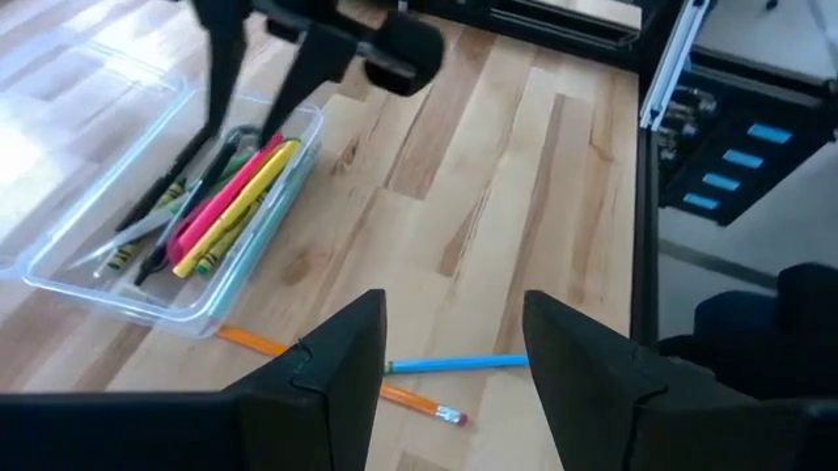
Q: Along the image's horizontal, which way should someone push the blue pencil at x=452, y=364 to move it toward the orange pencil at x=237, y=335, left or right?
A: left
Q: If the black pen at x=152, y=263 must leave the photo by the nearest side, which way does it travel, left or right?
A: left
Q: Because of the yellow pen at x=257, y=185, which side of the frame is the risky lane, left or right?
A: left
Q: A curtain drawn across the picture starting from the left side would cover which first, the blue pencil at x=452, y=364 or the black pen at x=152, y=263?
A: the black pen
